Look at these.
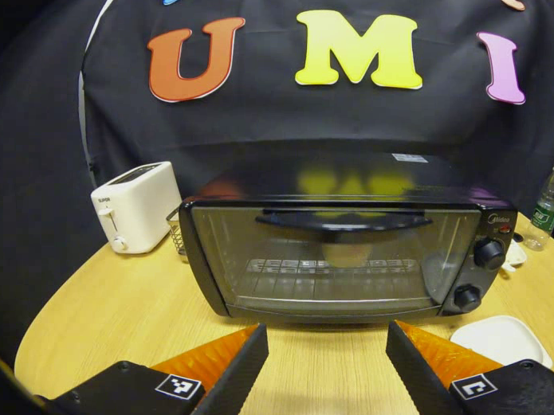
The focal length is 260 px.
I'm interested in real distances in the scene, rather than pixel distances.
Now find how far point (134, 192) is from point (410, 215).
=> Roughly 43.9 cm
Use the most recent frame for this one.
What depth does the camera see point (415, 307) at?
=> Roughly 22.6 cm
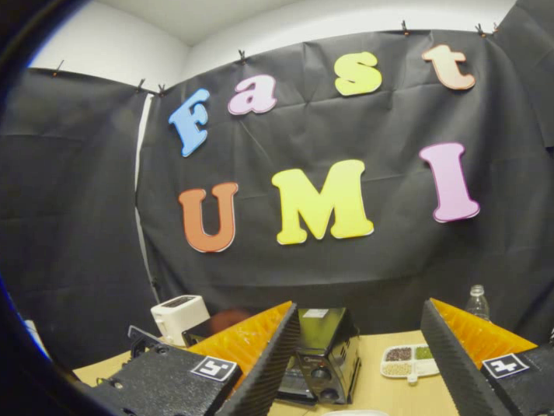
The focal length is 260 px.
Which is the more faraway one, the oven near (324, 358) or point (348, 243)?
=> Point (348, 243)
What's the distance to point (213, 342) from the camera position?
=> Roughly 10.5 cm
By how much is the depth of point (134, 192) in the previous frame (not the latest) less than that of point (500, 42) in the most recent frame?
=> 14.5 cm
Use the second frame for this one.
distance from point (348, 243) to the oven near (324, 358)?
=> Roughly 52.1 cm
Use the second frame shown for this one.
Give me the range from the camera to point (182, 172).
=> Roughly 111.1 cm
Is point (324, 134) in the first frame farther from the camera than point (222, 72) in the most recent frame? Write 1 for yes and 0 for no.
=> 0
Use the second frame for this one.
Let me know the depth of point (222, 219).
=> Roughly 101.1 cm
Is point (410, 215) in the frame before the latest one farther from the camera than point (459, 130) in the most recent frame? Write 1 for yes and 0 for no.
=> 0
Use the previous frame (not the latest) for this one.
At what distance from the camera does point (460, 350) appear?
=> Roughly 8.0 cm
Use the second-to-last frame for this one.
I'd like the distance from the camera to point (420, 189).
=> Roughly 19.6 cm
